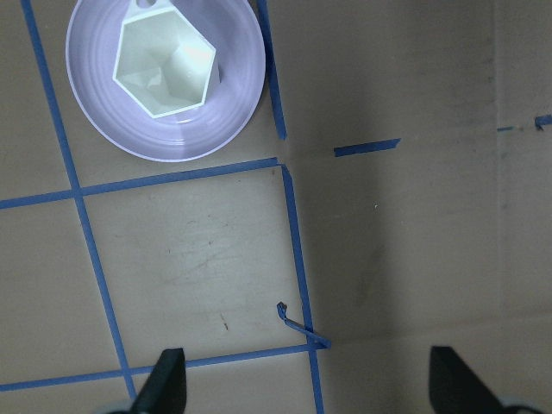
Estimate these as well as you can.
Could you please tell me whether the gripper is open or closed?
The gripper is open.
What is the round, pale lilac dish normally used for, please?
Serving food
What's the depth of the plate at pixel (x=173, y=142) in this frame?
43.2 cm
Calculate the distance from point (x=284, y=381) to point (x=212, y=244).
20.6 cm
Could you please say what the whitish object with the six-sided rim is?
A cup
From the camera, how far is point (x=388, y=365)?
51.2 cm
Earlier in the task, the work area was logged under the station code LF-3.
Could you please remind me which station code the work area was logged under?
The work area was logged under station code LF-3.
Q: distance between the plate at pixel (x=173, y=142) and point (x=388, y=365)?
38.1 cm
